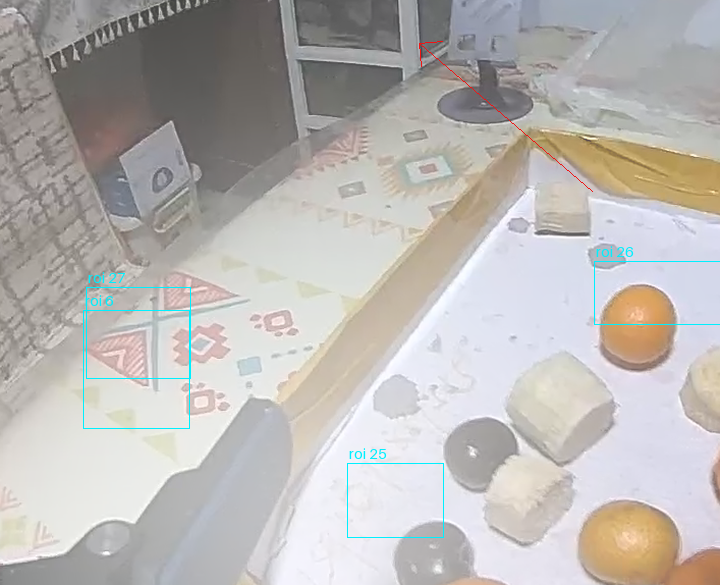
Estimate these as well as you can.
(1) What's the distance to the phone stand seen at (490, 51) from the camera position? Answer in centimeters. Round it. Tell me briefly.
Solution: Looks like 46 centimetres.
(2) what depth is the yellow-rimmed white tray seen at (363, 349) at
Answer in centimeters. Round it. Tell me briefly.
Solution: 27 centimetres from the camera.
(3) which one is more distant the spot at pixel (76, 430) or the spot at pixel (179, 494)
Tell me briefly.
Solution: The spot at pixel (76, 430) is more distant.
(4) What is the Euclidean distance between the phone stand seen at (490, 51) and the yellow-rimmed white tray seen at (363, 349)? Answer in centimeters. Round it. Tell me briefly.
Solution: Roughly 30 centimetres.
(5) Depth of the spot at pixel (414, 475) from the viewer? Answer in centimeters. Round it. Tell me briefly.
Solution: It's about 24 centimetres away.
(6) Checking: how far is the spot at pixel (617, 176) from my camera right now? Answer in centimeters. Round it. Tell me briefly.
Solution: About 36 centimetres from the camera.
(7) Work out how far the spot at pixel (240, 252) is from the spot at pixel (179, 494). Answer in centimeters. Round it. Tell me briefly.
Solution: That's roughly 30 centimetres.
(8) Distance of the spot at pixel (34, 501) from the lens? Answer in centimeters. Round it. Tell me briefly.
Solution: I'd say 26 centimetres.
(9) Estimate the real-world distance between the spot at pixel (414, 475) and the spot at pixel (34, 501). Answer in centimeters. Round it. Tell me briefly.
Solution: roughly 18 centimetres
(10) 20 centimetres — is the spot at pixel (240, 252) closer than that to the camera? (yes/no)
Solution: No.
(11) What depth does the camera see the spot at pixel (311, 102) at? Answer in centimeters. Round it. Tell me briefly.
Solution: I'd estimate 166 centimetres.
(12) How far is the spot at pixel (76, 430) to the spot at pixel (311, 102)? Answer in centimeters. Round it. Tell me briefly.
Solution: Roughly 149 centimetres in a straight line.
